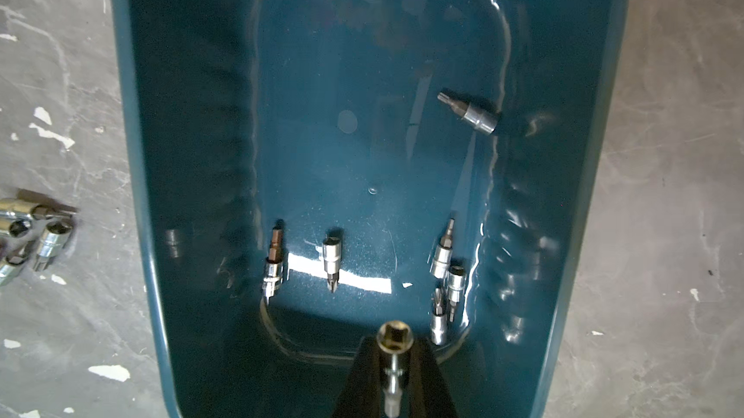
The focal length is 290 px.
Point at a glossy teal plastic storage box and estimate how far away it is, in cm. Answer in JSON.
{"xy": [295, 37], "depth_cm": 15.3}
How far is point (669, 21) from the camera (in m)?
0.159
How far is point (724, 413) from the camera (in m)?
0.218
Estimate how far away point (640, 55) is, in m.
0.163
